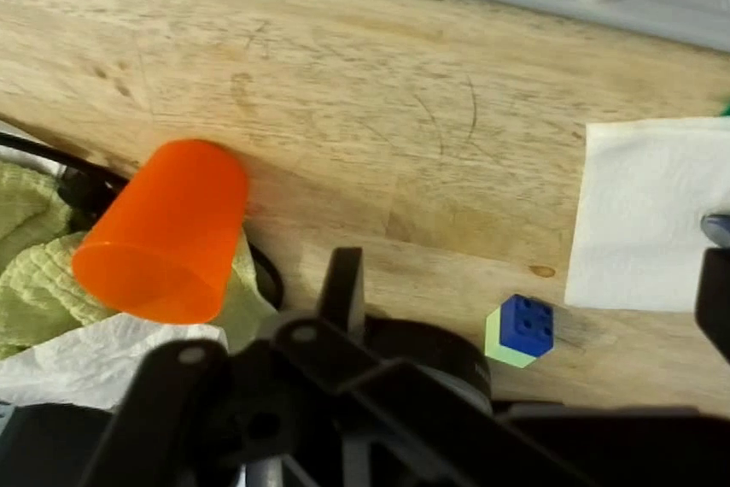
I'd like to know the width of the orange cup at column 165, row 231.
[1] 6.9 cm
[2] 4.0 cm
[1] 6.9 cm
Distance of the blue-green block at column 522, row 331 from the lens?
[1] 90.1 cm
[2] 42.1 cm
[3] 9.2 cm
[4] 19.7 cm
[2] 42.1 cm
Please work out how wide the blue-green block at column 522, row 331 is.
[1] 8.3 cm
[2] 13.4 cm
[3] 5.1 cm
[3] 5.1 cm
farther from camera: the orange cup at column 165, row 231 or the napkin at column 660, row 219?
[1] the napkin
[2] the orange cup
[1] the napkin
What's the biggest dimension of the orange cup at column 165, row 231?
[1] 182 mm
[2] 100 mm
[2] 100 mm
